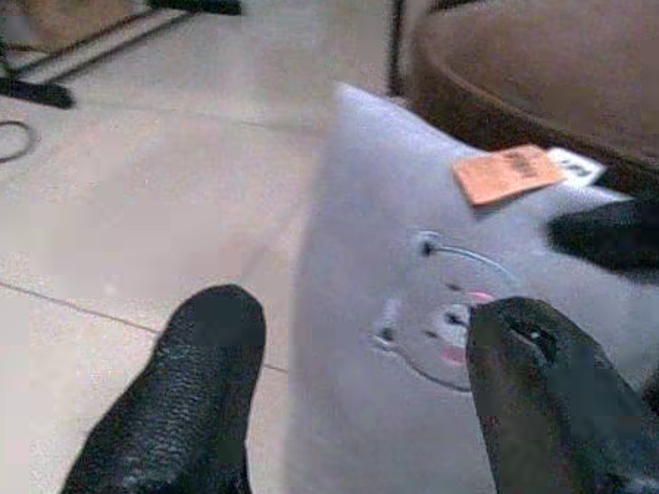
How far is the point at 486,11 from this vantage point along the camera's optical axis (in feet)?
1.84

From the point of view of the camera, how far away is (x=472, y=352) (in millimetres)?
98

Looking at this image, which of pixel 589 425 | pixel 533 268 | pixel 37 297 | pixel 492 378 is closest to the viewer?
pixel 589 425

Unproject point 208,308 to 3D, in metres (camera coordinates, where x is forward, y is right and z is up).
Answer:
(0.083, -0.017, -0.008)

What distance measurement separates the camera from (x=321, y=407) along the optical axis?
451 millimetres

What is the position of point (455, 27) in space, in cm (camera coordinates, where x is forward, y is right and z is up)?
(56.6, 11.6, 20.2)

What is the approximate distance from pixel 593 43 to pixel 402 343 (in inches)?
10.88

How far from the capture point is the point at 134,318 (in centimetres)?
81.0

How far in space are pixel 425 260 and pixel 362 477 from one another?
0.596ft

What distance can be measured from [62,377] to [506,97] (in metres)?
0.61

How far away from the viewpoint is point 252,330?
3.39 inches

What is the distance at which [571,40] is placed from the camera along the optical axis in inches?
18.80

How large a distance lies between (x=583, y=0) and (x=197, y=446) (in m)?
0.56

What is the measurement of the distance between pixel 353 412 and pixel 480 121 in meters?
0.25

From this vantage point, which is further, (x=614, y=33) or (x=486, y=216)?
(x=614, y=33)

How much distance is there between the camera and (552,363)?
0.07 metres

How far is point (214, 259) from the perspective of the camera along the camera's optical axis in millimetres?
892

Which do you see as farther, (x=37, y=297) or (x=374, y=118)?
(x=37, y=297)

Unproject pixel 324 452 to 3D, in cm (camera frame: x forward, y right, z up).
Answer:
(46.6, -0.4, -16.0)

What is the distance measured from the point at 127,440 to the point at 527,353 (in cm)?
4.9

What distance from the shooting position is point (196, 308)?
0.274 feet

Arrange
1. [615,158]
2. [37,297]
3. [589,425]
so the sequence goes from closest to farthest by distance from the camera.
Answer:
1. [589,425]
2. [615,158]
3. [37,297]

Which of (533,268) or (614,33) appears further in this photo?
(614,33)
